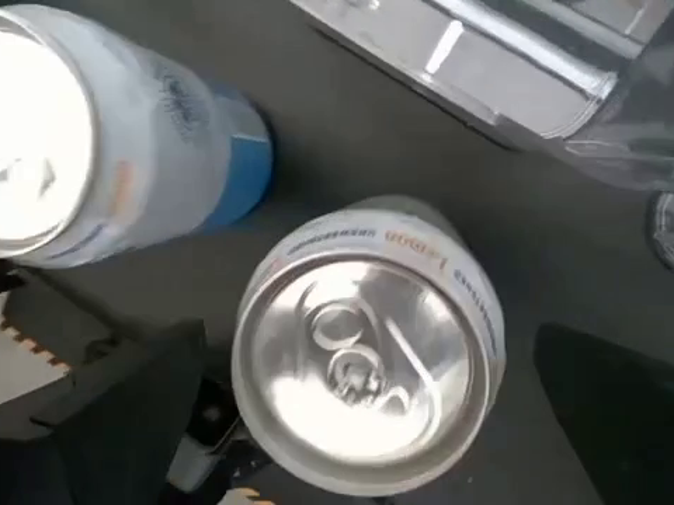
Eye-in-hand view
After giving the photo a quarter turn to the left, is the gripper above or below the blue-and-white can located at [11, 133]?
above
If a divider is placed between the blue-and-white can located at [11, 133] and the silver-white soda can located at [361, 368], on which side of it in the image does the silver-white soda can located at [361, 368] end up, left or right?
right
